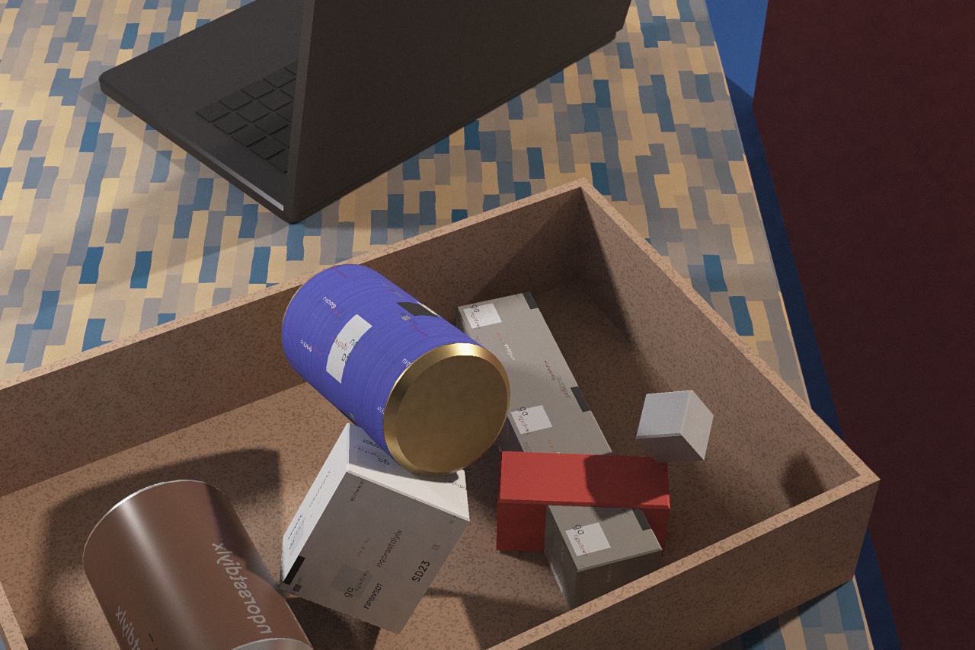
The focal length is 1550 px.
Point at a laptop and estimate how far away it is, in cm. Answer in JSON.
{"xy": [346, 84], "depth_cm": 90.0}
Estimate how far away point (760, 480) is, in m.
0.808
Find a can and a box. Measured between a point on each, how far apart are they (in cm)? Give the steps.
Can: at (396, 369), depth ≈ 69.1 cm
Box: at (372, 533), depth ≈ 70.0 cm
Gap across the image ≈ 7.5 cm
Depth gap = 70.0 − 69.1 = 0.9 cm
Total distance = √(gap across the image² + depth gap²) = √(7.5² + 0.9²) = 7.6 cm
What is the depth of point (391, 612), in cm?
72.0
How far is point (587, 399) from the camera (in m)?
0.857
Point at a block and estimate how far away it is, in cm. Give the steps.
Position in the image: (675, 427)
Edge pixels: (638, 426), (711, 426)
Span in the image = 711 − 638 = 73 px
Actual span ≈ 3.6 cm
Distance from the camera = focal length × actual span / span in the image = 1550 × 3.6 / 73 = 76.4 cm
